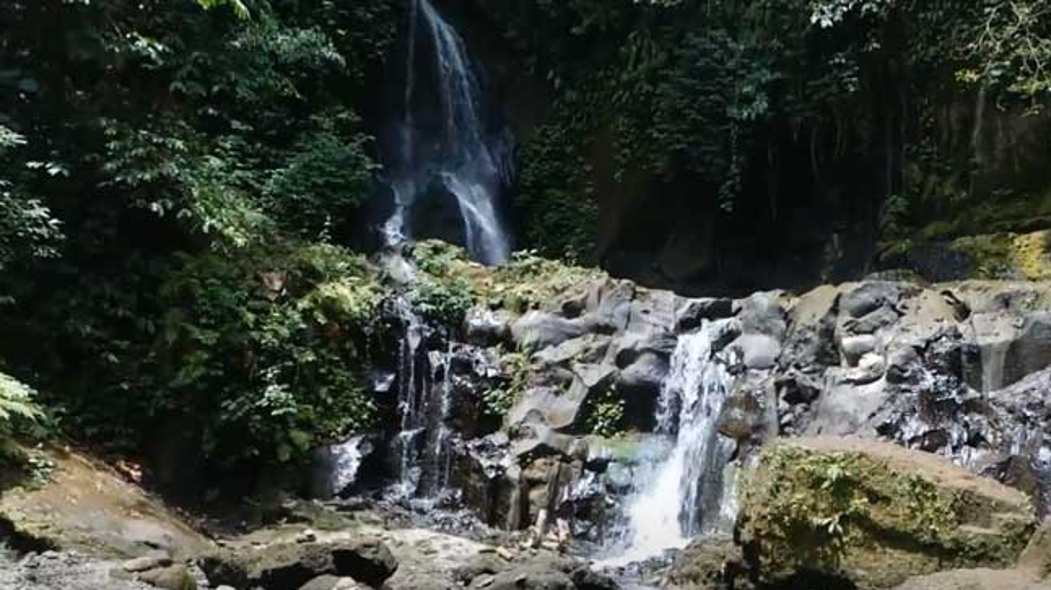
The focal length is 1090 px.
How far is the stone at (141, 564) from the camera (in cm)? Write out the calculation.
Edge pixels: (123, 568), (166, 558)
Physical size ~ 29.7 cm
Size in the image = sqrt((166 - 123)**2 + (568 - 558)**2) = 44 px
Depth = focal length * physical size / size in the image = 1090 * 29.7 / 44 = 735.8 cm
